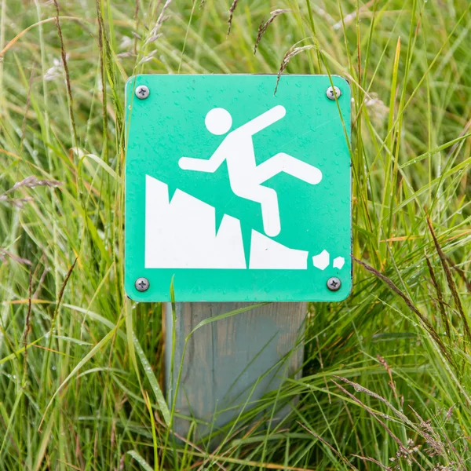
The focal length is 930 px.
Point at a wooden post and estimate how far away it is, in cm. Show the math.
Pixel: (228, 359)
Endpoints: (169, 401), (305, 305)
Size in pixels = √((305 - 169)² + (401 - 305)²) = 166 px
True size ≈ 11.1 cm
Distance from the camera = focal length · true size / size in pixels = 930 · 11.1 / 166 = 62.2 cm
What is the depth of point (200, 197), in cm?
53.2
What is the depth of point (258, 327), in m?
0.608
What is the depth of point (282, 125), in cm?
54.0
